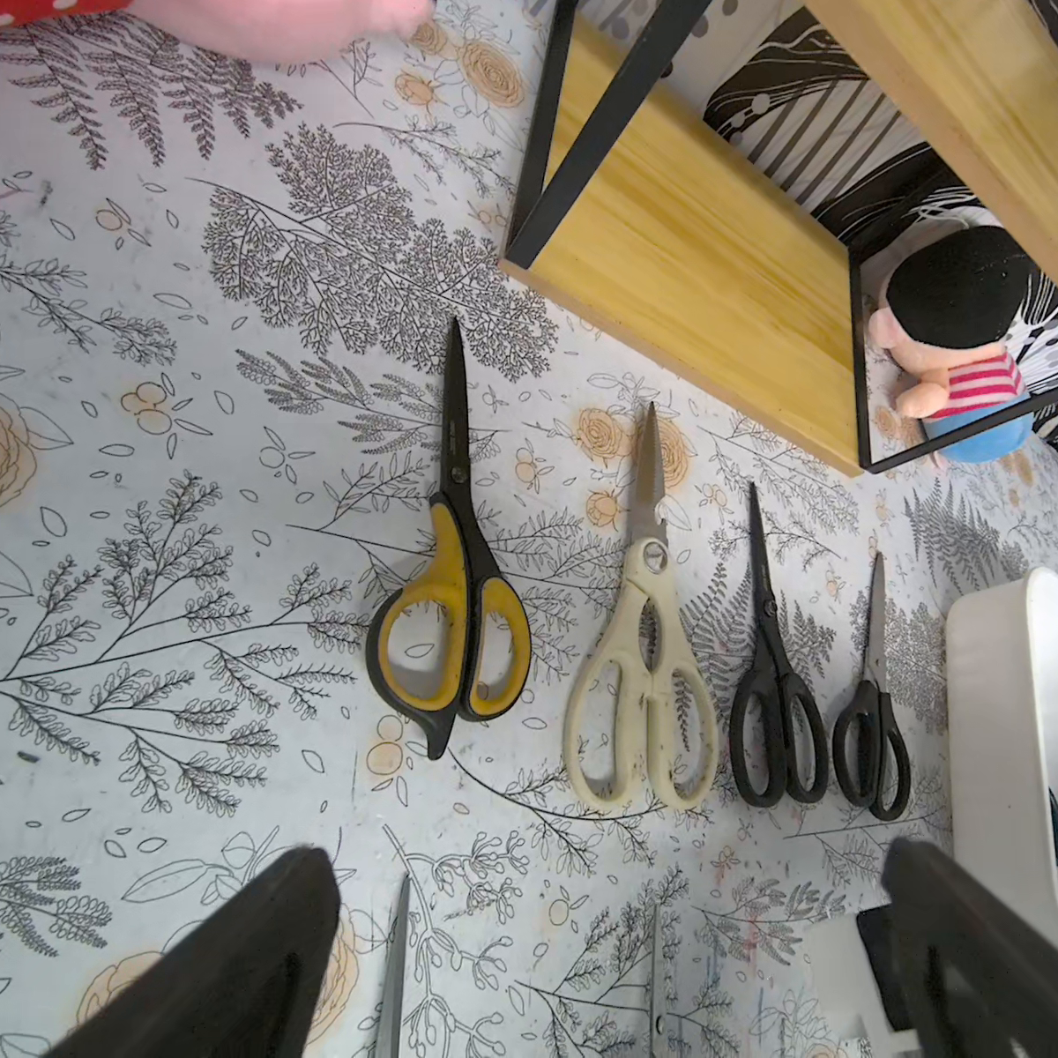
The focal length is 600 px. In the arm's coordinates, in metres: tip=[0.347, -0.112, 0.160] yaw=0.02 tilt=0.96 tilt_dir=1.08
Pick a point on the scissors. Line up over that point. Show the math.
Scissors: pixel (461, 582)
Where the gripper would land: (360, 806)
Offset right in the image ≈ 0.026 m
Offset up in the image ≈ 0.077 m
Image right, in the arm's axes = (cos(yaw), sin(yaw)) = (cos(0.02), sin(0.02)) = (1.000, 0.020)
Image up, in the arm's axes = (-sin(yaw), cos(yaw)) = (-0.020, 1.000)
Move = offset right × image right + offset up × image up = 0.026 × (1.000, 0.020) + 0.077 × (-0.020, 1.000) = (0.024, 0.078) m
New position = tip + move = (0.347, -0.112) + (0.024, 0.078) = (0.371, -0.034) m
Distance to move = √(0.024² + 0.078²) = 0.082 m
Already lined up (within 0.02 m)? 0.082 ≥ 0.02, so no
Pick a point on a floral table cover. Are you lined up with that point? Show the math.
Floral table cover: pixel (115, 262)
Where the gripper would land: (360, 806)
Offset right in the image ≈ -0.104 m
Offset up in the image ≈ 0.168 m
Image right, in the arm's axes = (cos(yaw), sin(yaw)) = (cos(0.02), sin(0.02)) = (1.000, 0.020)
Image up, in the arm's axes = (-sin(yaw), cos(yaw)) = (-0.020, 1.000)
Move = offset right × image right + offset up × image up = -0.104 × (1.000, 0.020) + 0.168 × (-0.020, 1.000) = (-0.107, 0.166) m
New position = tip + move = (0.347, -0.112) + (-0.107, 0.166) = (0.240, 0.054) m
Distance to move = √((-0.107)² + 0.166²) = 0.197 m
Lined up (within 0.02 m)? 0.197 ≥ 0.02, so no
